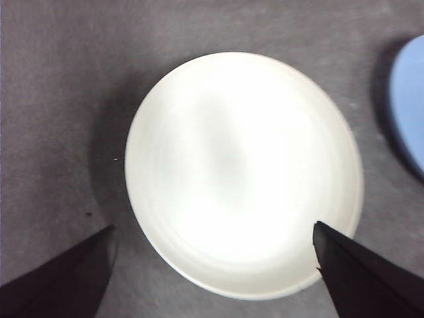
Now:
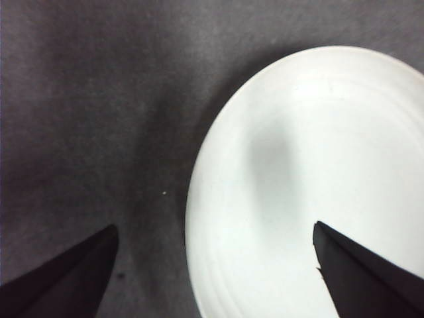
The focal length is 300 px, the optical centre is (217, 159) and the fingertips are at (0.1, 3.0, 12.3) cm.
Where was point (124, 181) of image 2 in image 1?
[86, 152]
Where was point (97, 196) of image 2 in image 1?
[69, 162]
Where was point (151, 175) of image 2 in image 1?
[105, 148]
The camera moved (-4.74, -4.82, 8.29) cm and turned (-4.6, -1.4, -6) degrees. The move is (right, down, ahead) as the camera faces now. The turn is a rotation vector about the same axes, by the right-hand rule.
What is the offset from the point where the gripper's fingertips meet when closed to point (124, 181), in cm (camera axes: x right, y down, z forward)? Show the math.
Match in image 1: (86, 152)
Lens distortion: small
Corrected for the turn = (86, 152) rotated by (4.6, 1.4, 6) degrees = (96, 115)
Disparity in y = 115 - 181 = -66 px
Pixels from centre = 115 - 159 = -44 px
Depth = (focal length * move down - pixels from centre * move ahead) / disparity = (300 * (-4.82) - (-44) * 8.29) / (-66) = (-1446 - (-364.76)) / (-66) = -1081.24 / (-66) = 16.4 cm
Right of the camera = (x - centre x) * depth / focal length = (124 - 217) * 16.4 / 300 = -5.1 cm
Down from the camera = (y - centre y) * depth / focal length = (181 - 159) * 16.4 / 300 = 1.2 cm
Offset = (right, down, depth) - fingertips = (-5.1, 1.2, 16.4) - (0.1, 3.0, 12.3) = (-5.2, -1.8, 4.1) cm
Would the fingertips close on that exact spot? no
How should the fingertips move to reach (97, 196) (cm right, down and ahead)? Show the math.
Match in image 1: (69, 162)
Lens distortion: small
Corrected for the turn = (69, 162) rotated by (4.6, 1.4, 6) degrees = (79, 123)
Disparity in y = 123 - 196 = -73 px
Pixels from centre = 123 - 159 = -36 px
Depth = (focal length * move down - pixels from centre * move ahead) / disparity = (300 * (-4.82) - (-36) * 8.29) / (-73) = (-1446 - (-298.44)) / (-73) = -1147.56 / (-73) = 15.7 cm
Right of the camera = (x - centre x) * depth / focal length = (97 - 217) * 15.7 / 300 = -6.3 cm
Down from the camera = (y - centre y) * depth / focal length = (196 - 159) * 15.7 / 300 = 1.9 cm
Offset = (right, down, depth) - fingertips = (-6.3, 1.9, 15.7) - (0.1, 3.0, 12.3) = (-6.4, -1.1, 3.4) cm
Would the fingertips close on that exact spot? no
